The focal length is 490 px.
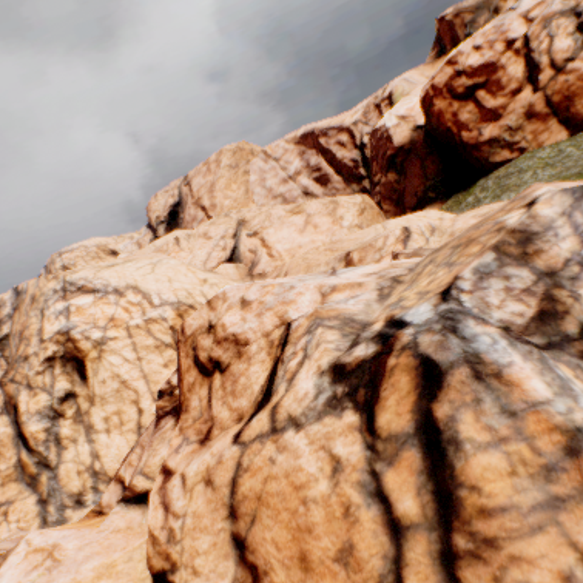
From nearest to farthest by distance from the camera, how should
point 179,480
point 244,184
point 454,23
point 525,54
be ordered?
point 179,480, point 525,54, point 454,23, point 244,184

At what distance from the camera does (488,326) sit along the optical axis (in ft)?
19.5

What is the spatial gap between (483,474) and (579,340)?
2.16m

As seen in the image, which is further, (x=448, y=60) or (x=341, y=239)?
(x=448, y=60)

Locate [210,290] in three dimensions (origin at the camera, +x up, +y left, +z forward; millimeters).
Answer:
(-72, 4222, 25593)

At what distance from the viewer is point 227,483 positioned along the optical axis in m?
7.58

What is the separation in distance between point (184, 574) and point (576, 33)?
4603 cm

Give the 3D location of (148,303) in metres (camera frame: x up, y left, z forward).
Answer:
(-0.67, 7.02, 24.10)

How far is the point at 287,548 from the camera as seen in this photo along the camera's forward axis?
6.48m

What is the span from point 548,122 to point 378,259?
90.3ft

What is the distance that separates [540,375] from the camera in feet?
17.4

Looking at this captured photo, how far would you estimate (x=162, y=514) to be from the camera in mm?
8448

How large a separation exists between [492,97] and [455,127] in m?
3.83

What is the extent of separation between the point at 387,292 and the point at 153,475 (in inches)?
309

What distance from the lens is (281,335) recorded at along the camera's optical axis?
8.87 meters

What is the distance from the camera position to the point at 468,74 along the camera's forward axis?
45670mm

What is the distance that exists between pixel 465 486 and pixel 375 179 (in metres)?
56.1

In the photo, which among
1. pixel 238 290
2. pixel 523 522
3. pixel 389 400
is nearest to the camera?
pixel 523 522

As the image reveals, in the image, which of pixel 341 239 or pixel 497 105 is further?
pixel 497 105

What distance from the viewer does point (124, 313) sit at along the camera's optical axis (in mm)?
23702

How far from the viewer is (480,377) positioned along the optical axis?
17.4 feet

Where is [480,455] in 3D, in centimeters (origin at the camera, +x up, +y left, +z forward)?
(-173, -196, 503)
